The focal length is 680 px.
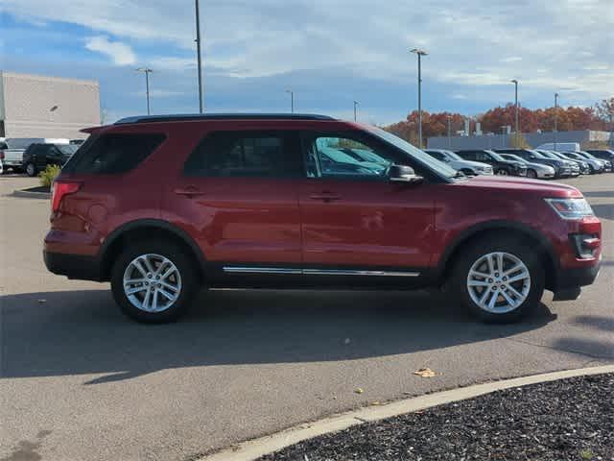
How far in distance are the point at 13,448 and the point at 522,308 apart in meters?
4.32

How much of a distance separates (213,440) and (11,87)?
71.6 metres

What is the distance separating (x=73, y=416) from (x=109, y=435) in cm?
44

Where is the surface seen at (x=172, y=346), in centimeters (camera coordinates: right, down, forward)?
(-115, 98, 575)

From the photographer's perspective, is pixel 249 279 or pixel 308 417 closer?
pixel 308 417

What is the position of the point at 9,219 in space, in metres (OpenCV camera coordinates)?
(-6.77, -0.25, 15.36)

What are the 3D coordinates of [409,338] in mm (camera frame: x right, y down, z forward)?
(887, 937, 5871)

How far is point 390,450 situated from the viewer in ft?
11.2

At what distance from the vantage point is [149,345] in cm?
579

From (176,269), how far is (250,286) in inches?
28.2

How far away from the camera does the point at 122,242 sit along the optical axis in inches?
257

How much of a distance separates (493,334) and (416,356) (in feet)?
3.17

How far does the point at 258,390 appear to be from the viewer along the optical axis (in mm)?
4664

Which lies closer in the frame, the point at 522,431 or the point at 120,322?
the point at 522,431

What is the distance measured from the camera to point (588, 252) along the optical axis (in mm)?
6109

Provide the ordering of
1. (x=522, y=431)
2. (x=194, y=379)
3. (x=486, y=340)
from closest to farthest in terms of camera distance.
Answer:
(x=522, y=431) → (x=194, y=379) → (x=486, y=340)

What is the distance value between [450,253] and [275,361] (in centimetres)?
191

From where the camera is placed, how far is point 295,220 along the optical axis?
20.2ft

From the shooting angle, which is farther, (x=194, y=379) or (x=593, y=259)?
(x=593, y=259)

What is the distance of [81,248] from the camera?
253 inches

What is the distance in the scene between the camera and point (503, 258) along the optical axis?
6.14m

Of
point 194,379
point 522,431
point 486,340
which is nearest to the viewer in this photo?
point 522,431

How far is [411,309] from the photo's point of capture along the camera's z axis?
6895 millimetres
